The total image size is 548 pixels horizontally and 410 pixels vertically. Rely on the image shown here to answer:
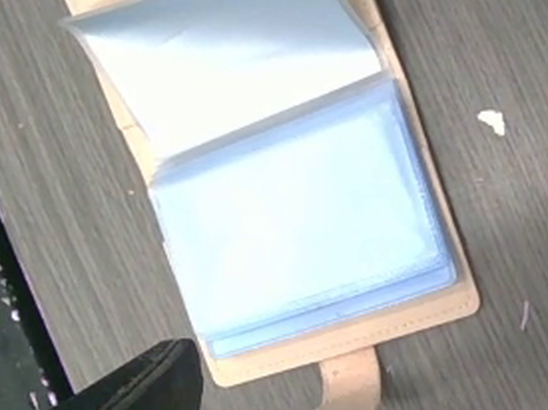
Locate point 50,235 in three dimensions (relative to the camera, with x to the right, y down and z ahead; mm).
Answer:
(-83, 12, 346)

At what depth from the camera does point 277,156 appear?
0.29m

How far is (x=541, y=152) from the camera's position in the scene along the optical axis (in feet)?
0.89

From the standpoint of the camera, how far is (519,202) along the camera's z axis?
27.4 cm

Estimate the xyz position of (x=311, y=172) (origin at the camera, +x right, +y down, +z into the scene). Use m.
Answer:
(0.014, -0.011, 0.290)

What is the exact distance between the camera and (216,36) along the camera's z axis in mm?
293

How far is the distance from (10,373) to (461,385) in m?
0.18

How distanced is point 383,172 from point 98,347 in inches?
5.34

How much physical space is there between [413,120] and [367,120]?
0.050ft

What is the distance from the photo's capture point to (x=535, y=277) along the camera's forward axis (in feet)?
0.90

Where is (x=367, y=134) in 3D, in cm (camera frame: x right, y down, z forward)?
(3.2, -2.3, 28.2)

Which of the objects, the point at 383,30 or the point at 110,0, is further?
the point at 110,0

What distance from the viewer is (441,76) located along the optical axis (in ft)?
0.93

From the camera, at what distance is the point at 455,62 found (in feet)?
0.92

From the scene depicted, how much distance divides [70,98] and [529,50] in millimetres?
170

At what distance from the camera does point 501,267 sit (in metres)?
0.28

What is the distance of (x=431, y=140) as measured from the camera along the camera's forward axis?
285mm

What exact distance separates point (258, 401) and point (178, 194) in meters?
0.08

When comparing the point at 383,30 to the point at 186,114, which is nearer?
the point at 383,30

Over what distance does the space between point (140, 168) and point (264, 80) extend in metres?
0.06
